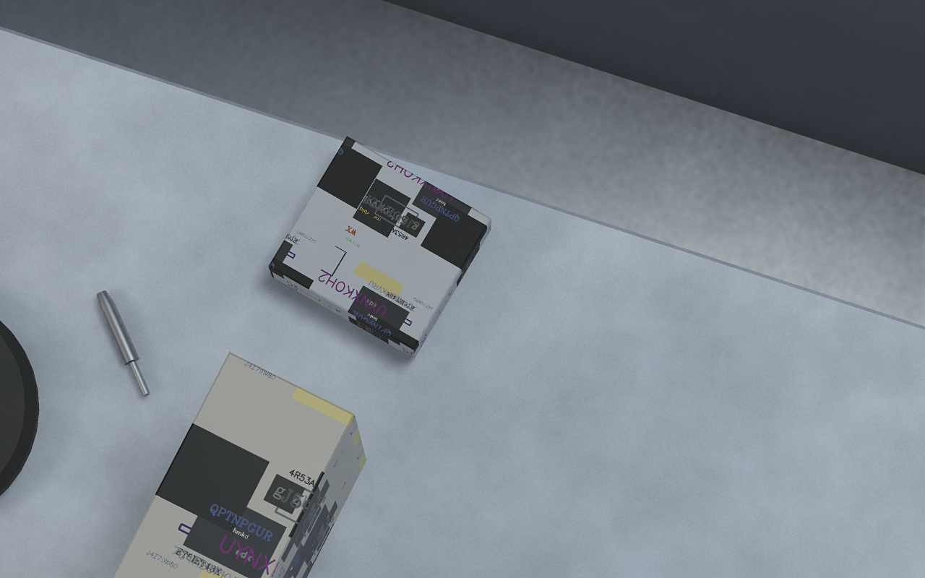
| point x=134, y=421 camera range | 1.51 meters |
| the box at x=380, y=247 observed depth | 1.49 meters |
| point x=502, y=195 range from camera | 1.53 meters |
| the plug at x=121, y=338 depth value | 1.51 meters |
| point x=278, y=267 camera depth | 1.49 meters |
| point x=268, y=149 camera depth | 1.53 meters |
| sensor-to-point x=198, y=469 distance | 1.34 meters |
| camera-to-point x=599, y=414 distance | 1.51 meters |
